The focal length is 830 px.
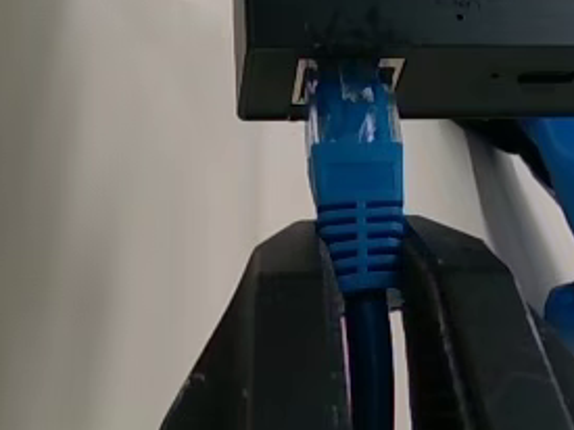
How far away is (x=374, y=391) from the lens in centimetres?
9.2

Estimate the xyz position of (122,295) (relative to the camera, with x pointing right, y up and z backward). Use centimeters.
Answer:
(-4.2, -2.0, -21.0)

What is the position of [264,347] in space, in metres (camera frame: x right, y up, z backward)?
(-0.002, -0.011, -0.070)

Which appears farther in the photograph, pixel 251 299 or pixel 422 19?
pixel 422 19

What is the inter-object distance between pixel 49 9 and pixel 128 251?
7.4cm

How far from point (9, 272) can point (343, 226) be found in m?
0.111

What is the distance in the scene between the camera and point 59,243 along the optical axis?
0.200m

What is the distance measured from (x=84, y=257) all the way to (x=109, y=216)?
0.058 feet

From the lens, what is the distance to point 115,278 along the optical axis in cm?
21.1

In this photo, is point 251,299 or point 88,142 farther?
point 88,142

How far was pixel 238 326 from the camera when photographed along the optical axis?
0.076m

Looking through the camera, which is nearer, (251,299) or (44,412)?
(251,299)

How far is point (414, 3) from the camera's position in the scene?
0.364ft

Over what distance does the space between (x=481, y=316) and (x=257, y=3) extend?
0.184 feet

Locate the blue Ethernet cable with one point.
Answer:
(357,220)

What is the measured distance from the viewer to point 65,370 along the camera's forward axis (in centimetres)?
18.5

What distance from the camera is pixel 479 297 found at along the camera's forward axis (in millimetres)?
76

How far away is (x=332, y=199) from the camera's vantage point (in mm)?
97
